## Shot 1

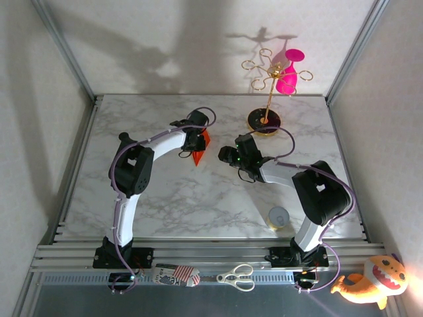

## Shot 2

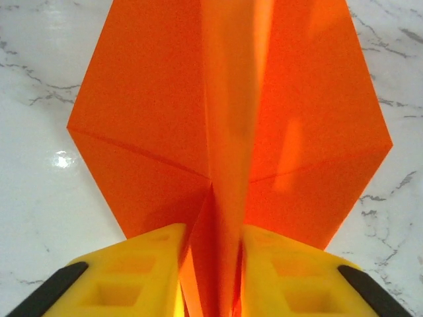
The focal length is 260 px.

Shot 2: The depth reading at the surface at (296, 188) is 102 mm.
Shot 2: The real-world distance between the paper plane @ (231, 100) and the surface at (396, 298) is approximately 118 mm.
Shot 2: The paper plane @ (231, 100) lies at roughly 99 mm from the camera.
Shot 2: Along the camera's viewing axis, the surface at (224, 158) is 100 mm out.
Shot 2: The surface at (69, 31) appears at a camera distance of 97 mm.
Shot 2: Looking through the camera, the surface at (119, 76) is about 98 mm away.
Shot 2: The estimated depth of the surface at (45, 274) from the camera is 107 mm.
